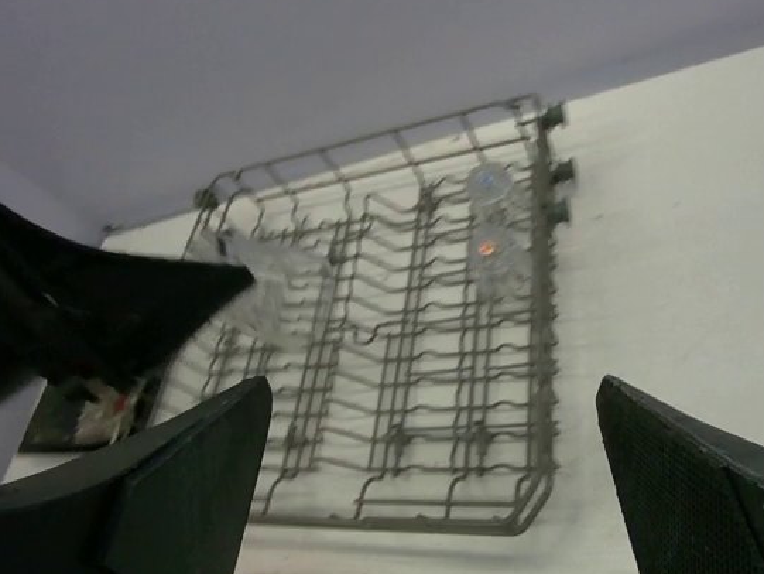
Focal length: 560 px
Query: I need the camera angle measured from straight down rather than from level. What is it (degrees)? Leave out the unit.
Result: 43
